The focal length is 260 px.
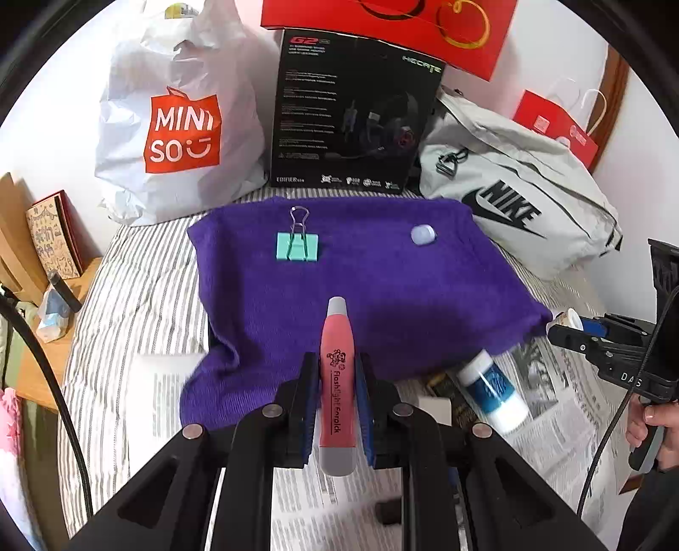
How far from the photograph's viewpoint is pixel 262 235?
0.877 ft

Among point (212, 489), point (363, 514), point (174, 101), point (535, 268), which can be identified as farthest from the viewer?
point (535, 268)

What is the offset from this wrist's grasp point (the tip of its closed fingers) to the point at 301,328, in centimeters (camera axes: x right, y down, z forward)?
(-2.8, -0.6, 8.7)

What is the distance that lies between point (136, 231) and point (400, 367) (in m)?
0.356

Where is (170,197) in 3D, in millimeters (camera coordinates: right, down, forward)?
(-193, -114, 245)

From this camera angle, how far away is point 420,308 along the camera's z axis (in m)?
0.249

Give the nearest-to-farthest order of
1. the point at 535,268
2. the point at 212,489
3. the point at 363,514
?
the point at 212,489 < the point at 363,514 < the point at 535,268

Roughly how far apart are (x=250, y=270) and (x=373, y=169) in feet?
0.778

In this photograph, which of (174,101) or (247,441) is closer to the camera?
(247,441)

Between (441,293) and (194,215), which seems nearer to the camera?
(441,293)

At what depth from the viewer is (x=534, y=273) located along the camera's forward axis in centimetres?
33.4

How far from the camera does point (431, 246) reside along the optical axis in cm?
31.3

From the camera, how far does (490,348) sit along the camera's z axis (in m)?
0.210

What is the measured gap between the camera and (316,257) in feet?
0.862

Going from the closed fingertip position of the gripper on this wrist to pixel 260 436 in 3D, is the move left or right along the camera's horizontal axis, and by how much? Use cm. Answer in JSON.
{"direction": "left", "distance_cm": 2.1}

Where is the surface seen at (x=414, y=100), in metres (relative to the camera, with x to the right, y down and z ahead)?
(0.105, -0.257, 0.262)

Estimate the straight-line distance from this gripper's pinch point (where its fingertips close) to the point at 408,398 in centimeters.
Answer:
10.3

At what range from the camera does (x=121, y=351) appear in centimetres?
17.5

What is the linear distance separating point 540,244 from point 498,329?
0.212 metres

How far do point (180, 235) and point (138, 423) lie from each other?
0.720ft

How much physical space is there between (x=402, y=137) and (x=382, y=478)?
0.393 m

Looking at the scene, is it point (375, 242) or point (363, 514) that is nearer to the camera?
point (363, 514)

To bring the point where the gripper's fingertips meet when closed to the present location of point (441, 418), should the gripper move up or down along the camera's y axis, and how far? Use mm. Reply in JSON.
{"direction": "down", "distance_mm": 56}

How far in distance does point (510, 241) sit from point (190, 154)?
439 millimetres

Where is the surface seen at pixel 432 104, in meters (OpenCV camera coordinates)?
(0.133, -0.260, 0.268)

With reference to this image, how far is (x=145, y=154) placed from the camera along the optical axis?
18.8cm

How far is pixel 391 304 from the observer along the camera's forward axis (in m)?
0.247
